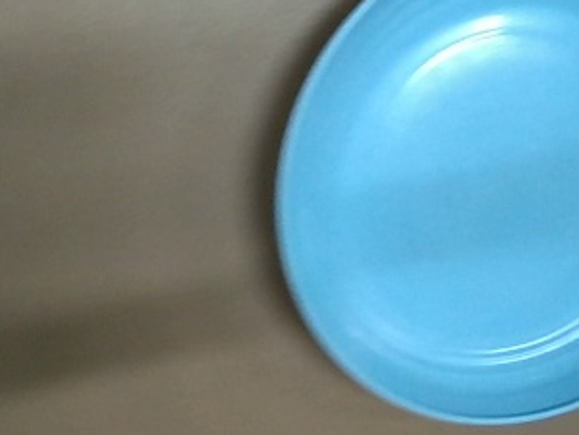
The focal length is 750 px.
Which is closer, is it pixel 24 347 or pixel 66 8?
pixel 66 8

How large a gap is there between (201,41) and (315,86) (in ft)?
0.157

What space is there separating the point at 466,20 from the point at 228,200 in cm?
11.4

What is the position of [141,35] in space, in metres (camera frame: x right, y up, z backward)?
(-0.054, 0.067, -0.271)

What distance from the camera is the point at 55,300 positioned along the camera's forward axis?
0.291 metres

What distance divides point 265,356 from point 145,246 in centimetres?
7.0

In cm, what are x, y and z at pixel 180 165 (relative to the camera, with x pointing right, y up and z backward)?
(-4.2, 2.0, -28.7)

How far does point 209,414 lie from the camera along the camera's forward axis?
317 mm

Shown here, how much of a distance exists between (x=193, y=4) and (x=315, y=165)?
0.244ft

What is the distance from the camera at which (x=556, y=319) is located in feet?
1.079

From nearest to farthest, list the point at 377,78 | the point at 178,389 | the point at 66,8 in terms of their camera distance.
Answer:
the point at 66,8 < the point at 377,78 < the point at 178,389

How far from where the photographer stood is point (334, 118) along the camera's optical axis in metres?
0.283

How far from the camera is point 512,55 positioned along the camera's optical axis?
0.296 meters

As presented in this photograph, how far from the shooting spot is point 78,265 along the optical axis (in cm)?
28.9

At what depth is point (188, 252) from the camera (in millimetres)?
296

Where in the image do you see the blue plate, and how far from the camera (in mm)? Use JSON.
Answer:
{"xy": [487, 261], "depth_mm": 318}

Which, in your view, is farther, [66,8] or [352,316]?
[352,316]

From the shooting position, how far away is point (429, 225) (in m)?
0.309
